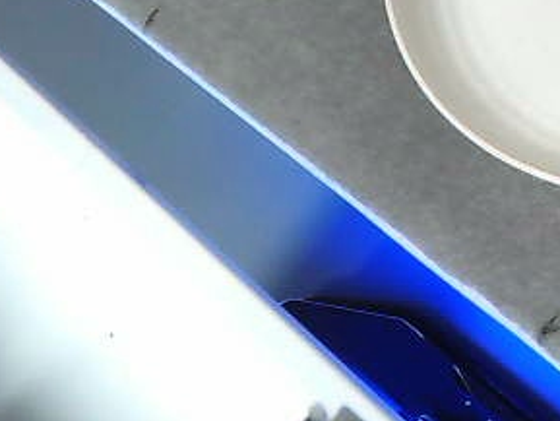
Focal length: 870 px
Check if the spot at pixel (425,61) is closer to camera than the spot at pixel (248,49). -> Yes
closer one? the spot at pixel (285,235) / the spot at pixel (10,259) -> The spot at pixel (10,259)
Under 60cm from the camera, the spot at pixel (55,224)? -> Yes
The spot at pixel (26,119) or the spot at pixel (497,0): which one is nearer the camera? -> The spot at pixel (497,0)
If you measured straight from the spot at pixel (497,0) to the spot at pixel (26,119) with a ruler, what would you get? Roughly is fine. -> Roughly 21cm
